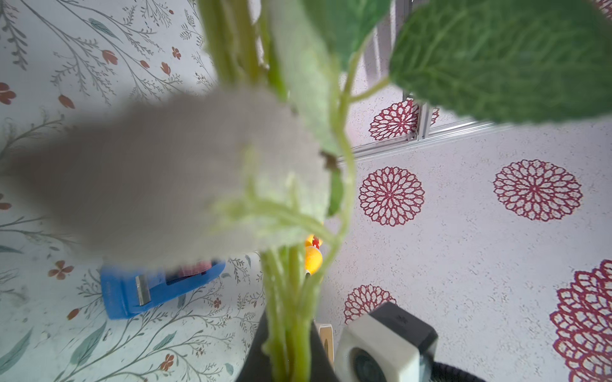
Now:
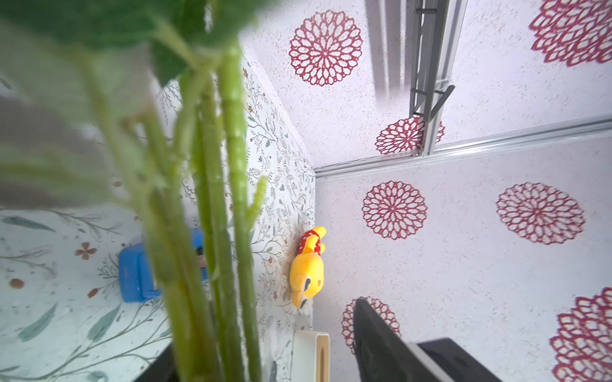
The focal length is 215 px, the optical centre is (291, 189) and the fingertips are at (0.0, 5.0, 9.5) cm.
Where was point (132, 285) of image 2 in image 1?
[117, 302]
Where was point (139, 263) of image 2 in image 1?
[123, 277]
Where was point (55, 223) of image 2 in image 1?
[21, 244]
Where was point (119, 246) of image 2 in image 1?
[99, 260]
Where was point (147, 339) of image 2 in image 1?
[139, 354]
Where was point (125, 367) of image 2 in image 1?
out of view
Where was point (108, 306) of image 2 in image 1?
[92, 325]
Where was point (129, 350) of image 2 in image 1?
[120, 369]
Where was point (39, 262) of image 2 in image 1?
[5, 289]
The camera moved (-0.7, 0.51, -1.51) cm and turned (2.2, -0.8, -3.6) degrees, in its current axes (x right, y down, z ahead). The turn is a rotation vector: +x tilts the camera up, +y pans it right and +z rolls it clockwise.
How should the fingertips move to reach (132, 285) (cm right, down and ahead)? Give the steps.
Match in image 1: (117, 302)
Lens distortion: small
Without the rotation = (117, 302) rotated by (-2.2, 0.8, 3.6) degrees = (111, 300)
Parallax in x = 111 − 132 = -21 px
Pixels from centre = 111 − 291 = -180 px
Depth = (focal length × move right − pixels from centre × move ahead) / parallax = (215 × (-0.7) − (-180) × (-1.51)) / (-21) = (-150.5 − 271.8) / (-21) = -422.3 / (-21) = 20.1 cm
Right of the camera ≈ -14.8 cm
Down from the camera ≈ 8.5 cm
Offset = (right, down, depth) − fingertips = (-14.8, 8.5, 20.1) − (0.0, 5.0, 9.5) = (-14.8, 3.5, 10.6) cm
Would closing now pinch that exact spot? no
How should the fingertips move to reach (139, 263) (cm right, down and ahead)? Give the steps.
Match in image 1: (123, 277)
Lens distortion: small
Without the rotation = (123, 277) rotated by (-2.2, 0.8, 3.6) degrees = (120, 275)
Parallax in x = 120 − 139 = -19 px
Pixels from centre = 120 − 291 = -171 px
Depth = (focal length × move right − pixels from centre × move ahead) / parallax = (215 × (-0.7) − (-171) × (-1.51)) / (-19) = (-150.5 − 258.21) / (-19) = -408.71 / (-19) = 21.5 cm
Right of the camera ≈ -15.2 cm
Down from the camera ≈ 7.0 cm
Offset = (right, down, depth) − fingertips = (-15.2, 7.0, 21.5) − (0.0, 5.0, 9.5) = (-15.2, 2.0, 12.0) cm
Would closing now pinch that exact spot? no
